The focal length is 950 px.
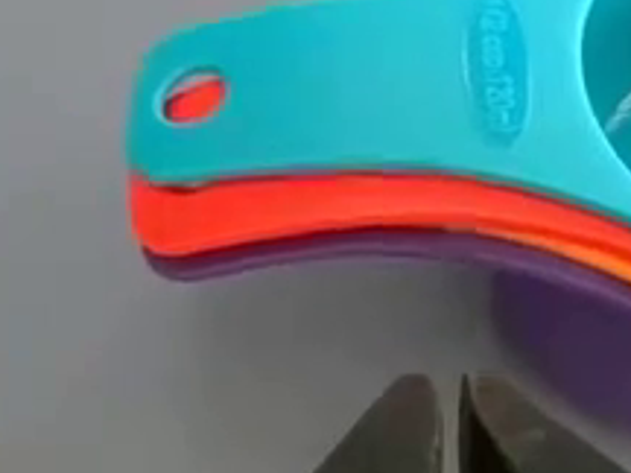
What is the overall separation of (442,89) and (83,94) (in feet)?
0.33

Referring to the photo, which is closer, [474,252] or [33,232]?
[474,252]

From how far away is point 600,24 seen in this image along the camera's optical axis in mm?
154

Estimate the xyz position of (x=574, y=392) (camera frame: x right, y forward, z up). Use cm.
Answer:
(5.1, 18.1, -3.0)

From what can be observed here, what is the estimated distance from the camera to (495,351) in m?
0.19

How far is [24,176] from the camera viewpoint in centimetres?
20.7

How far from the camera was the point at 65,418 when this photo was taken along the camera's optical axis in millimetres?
181

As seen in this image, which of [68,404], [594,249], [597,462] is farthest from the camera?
[68,404]

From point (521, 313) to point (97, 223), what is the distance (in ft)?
0.29

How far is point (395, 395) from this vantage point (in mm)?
97

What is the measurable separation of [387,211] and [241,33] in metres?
0.04

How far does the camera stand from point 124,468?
0.18 metres

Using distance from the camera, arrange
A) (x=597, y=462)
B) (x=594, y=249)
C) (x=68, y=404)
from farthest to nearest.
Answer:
(x=68, y=404), (x=594, y=249), (x=597, y=462)

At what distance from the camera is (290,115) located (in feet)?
0.50

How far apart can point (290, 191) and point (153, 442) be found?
0.06 metres

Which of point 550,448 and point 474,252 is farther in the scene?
point 474,252

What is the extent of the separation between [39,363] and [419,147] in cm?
9.0

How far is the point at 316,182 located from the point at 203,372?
56 mm

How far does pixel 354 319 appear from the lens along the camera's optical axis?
0.19m

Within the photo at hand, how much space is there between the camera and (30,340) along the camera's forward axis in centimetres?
18.8

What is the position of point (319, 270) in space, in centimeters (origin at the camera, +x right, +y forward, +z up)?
(0.1, 19.7, -0.7)

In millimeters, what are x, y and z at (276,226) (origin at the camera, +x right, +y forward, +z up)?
(-6, 146, 1)

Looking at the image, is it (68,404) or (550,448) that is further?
(68,404)
